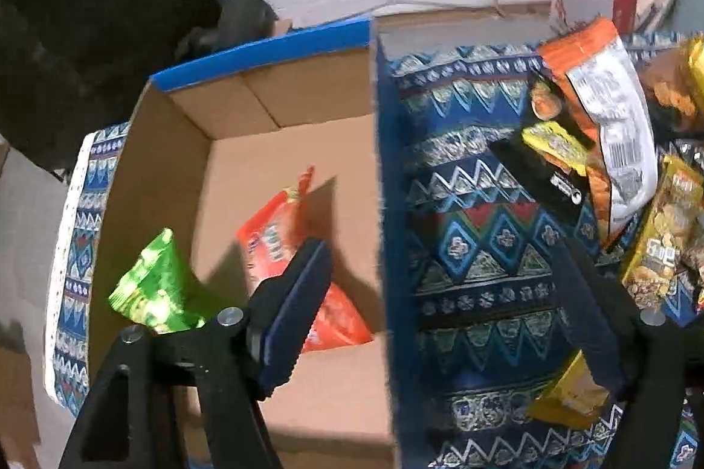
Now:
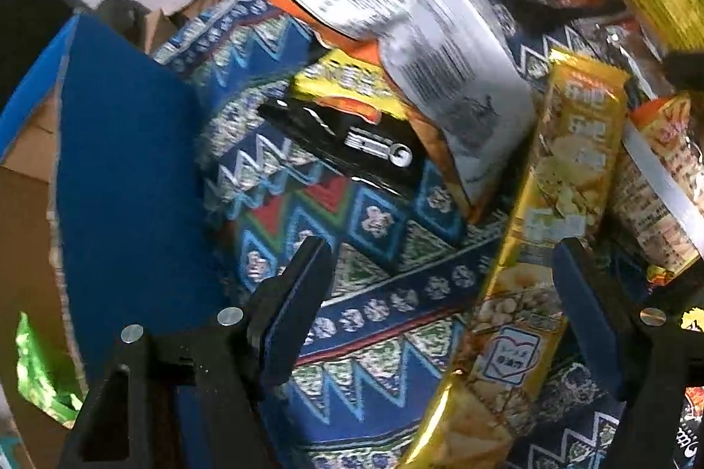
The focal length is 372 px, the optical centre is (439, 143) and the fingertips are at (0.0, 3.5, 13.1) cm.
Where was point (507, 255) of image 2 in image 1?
[636, 261]
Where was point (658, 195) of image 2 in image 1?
out of view
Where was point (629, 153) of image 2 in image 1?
[700, 222]
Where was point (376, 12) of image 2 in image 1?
[611, 113]
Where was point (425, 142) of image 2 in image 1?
[594, 191]
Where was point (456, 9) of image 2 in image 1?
[641, 121]
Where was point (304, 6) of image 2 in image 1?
[579, 97]
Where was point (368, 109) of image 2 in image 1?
[563, 164]
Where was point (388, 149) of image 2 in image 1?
[571, 191]
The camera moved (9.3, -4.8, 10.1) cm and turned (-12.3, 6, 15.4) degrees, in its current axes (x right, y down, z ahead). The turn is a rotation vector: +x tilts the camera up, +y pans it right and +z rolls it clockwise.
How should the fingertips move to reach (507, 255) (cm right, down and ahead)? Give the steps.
Same point in image 1: (636, 261)
Lens distortion: too large to triangulate
Depth ≈ 14.0 cm
Right of the camera ≈ 2.7 cm
Down from the camera ≈ 4.4 cm
From the fingertips = (right, down, depth) - fingertips = (2.7, 4.4, 14.0) - (0.0, 3.5, 13.1) = (2.7, 0.9, 0.9) cm
Would the fingertips close on that exact spot? maybe
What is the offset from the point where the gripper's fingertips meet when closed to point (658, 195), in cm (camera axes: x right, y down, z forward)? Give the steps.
Same point in image 1: out of view, so can't triangulate
Depth ≈ 13.6 cm
Right of the camera ≈ 9.2 cm
Down from the camera ≈ 2.2 cm
From the fingertips = (right, down, depth) - fingertips = (9.2, 2.2, 13.6) - (0.0, 3.5, 13.1) = (9.2, -1.3, 0.5) cm
Would the fingertips close on that exact spot? no
